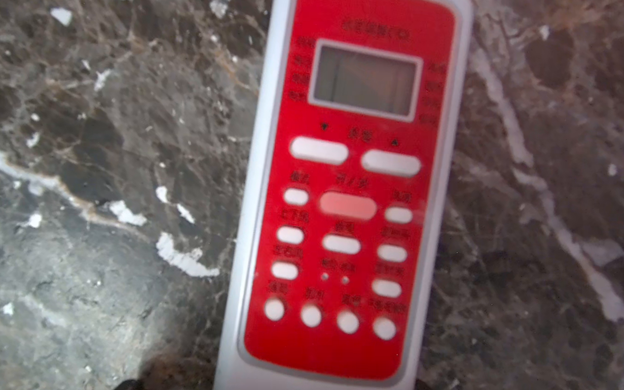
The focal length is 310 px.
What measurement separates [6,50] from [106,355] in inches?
3.70

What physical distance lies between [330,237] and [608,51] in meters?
0.107

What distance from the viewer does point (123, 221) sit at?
89 mm

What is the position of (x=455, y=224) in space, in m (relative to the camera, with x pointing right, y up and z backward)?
(0.044, -0.009, -0.105)

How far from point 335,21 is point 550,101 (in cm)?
7.5

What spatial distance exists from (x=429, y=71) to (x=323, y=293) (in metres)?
0.062

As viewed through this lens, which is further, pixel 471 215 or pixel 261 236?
pixel 471 215

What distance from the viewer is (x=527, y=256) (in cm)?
10.8

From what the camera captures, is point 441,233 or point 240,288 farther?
point 441,233

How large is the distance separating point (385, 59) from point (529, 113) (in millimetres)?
55

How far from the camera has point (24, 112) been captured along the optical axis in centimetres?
8.6

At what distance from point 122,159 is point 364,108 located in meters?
0.073

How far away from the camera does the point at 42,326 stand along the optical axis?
8.3 centimetres

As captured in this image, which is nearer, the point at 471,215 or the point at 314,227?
the point at 314,227

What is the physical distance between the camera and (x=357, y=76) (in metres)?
0.087

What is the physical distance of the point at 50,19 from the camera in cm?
8.9

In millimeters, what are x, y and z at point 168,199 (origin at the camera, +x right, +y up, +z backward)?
(-45, -1, -92)

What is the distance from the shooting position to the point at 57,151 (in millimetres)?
87

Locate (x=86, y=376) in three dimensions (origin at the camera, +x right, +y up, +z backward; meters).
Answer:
(-0.070, -0.053, -0.084)

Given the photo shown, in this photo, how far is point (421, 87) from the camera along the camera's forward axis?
0.090 metres

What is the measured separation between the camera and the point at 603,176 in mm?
114
